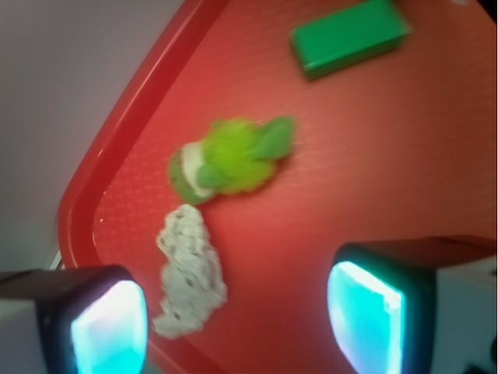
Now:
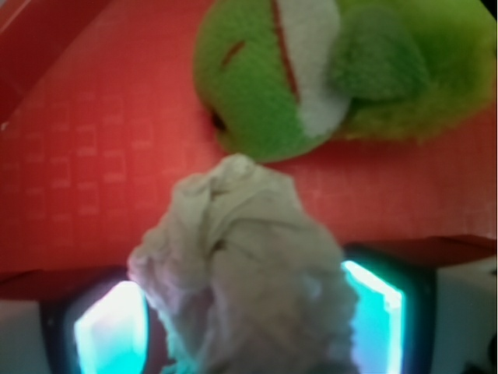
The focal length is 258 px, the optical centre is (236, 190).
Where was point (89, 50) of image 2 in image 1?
[135, 158]
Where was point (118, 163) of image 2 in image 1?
[152, 204]
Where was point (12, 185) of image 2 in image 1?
[112, 216]
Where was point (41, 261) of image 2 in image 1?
[126, 245]
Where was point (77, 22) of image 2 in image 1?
[128, 147]
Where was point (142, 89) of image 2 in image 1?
[158, 173]
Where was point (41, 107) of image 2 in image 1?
[119, 184]
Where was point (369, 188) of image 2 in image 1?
[250, 205]
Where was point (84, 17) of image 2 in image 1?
[130, 144]
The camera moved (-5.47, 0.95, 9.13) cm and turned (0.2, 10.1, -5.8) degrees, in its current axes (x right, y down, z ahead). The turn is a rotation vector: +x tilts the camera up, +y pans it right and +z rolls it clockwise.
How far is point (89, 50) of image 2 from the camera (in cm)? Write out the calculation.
Match in image 1: (135, 158)
Lens distortion: too large to triangulate
Estimated depth ≈ 6.8 cm
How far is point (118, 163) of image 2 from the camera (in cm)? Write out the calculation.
Match in image 1: (152, 204)
Lens distortion: small
With the camera's turn undone = (152, 204) rotated by (-0.2, -10.1, 5.8) degrees = (97, 194)
Disparity in y = 194 - 163 = 31 px
Pixels from centre = 194 - 190 = 4 px
Depth = (focal length × move down - pixels from centre × move ahead) / disparity = (258 × 0.95 - 4 × 9.13) / 31 = (245.1 - 36.52) / 31 = 208.58 / 31 = 6.7 cm
